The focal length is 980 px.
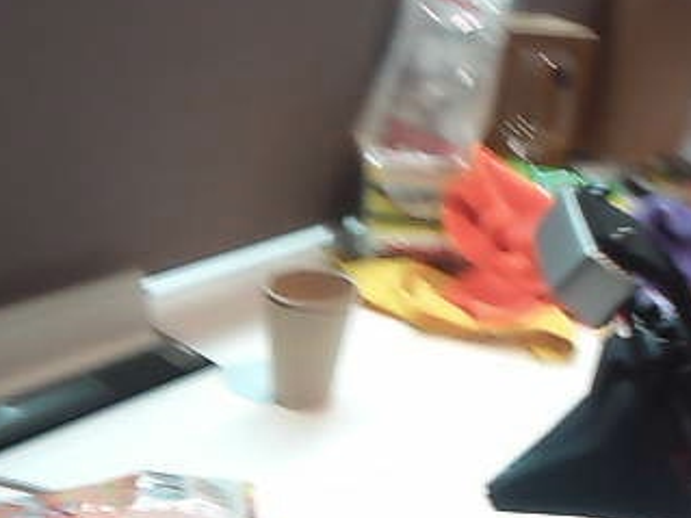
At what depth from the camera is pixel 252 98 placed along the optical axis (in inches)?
36.87

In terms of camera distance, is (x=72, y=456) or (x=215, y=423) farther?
(x=215, y=423)

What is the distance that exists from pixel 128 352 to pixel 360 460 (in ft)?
0.789

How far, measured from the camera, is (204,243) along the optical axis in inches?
37.92

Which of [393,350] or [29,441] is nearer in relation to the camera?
[29,441]

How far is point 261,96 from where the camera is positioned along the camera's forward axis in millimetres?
946

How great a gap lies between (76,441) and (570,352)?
465mm

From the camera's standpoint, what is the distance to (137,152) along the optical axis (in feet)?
2.804

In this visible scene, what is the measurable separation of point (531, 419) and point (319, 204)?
377 mm

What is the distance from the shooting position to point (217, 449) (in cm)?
72.4

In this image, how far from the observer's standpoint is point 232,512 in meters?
0.498

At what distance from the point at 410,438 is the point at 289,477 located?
115 mm

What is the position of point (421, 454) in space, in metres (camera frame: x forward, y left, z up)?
(0.749, -0.059, -0.151)

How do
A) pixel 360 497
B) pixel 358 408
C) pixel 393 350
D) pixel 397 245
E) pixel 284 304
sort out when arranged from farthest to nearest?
pixel 397 245 > pixel 393 350 > pixel 358 408 > pixel 284 304 > pixel 360 497

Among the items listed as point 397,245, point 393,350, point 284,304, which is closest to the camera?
point 284,304

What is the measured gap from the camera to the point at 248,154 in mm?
964

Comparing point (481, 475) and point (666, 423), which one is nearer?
point (666, 423)

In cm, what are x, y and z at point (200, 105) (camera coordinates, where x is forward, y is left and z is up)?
(89.1, 12.9, 13.6)

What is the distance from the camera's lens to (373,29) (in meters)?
1.035

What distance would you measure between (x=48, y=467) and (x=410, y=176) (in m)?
0.485

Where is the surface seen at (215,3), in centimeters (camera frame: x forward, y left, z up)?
(86.0, 11.0, 21.5)

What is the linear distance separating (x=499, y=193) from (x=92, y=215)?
15.74 inches

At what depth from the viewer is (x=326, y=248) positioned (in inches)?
43.31
